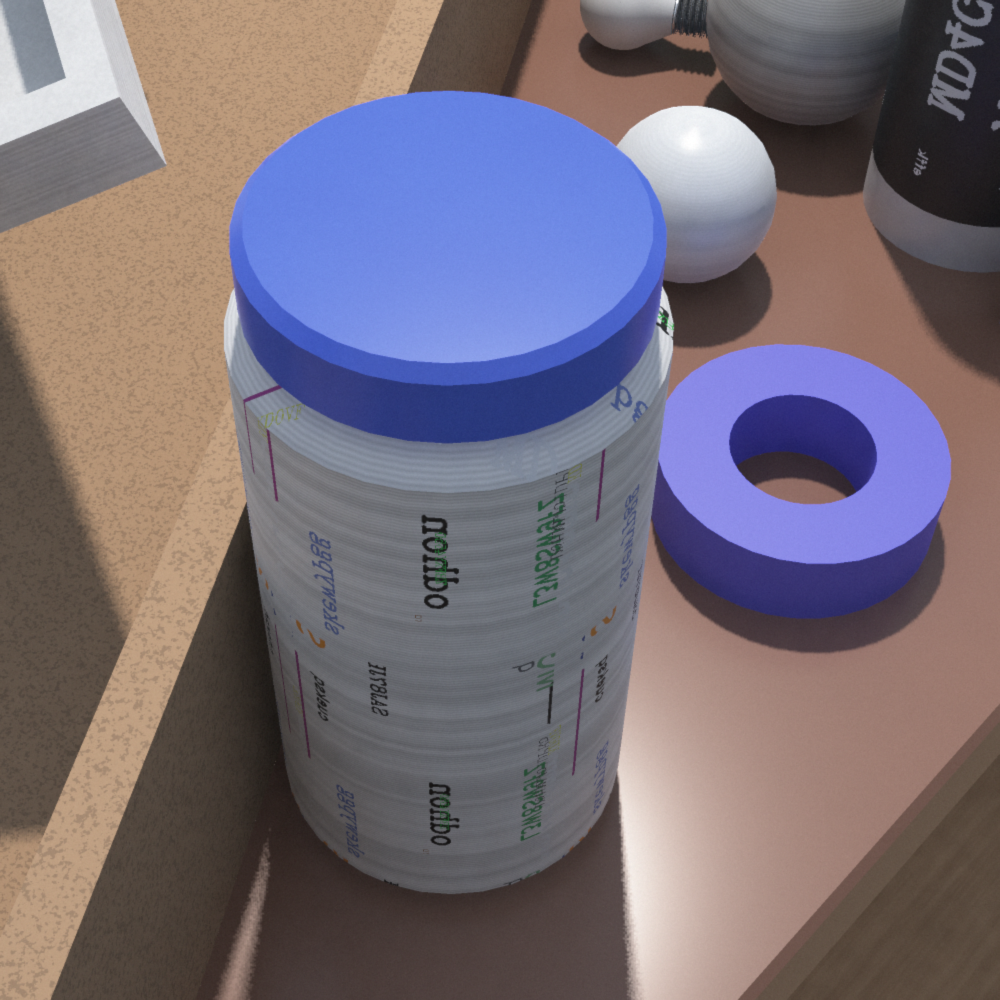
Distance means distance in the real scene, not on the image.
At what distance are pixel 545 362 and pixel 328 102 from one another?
275mm

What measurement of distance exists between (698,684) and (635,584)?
83mm

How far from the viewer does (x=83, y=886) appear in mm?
243

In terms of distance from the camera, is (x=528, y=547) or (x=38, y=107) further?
(x=38, y=107)

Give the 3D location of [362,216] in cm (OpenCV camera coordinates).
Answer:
(-1.9, -3.9, 23.7)

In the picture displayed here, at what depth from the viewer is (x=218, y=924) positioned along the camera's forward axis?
1.046ft

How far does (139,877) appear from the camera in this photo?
10.38 inches

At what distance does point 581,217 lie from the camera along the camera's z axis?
0.238 meters

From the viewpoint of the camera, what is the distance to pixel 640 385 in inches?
9.52

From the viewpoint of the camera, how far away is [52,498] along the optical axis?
382 mm

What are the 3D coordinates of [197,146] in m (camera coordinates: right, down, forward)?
(-0.081, -0.095, 0.462)

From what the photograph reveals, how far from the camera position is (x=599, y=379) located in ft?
0.755

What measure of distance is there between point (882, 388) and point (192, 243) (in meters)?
0.176

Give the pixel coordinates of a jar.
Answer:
(449,472)

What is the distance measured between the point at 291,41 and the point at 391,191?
271 mm

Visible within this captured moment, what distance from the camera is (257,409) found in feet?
0.787

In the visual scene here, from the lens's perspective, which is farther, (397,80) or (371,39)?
(371,39)

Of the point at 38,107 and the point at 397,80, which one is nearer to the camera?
the point at 38,107
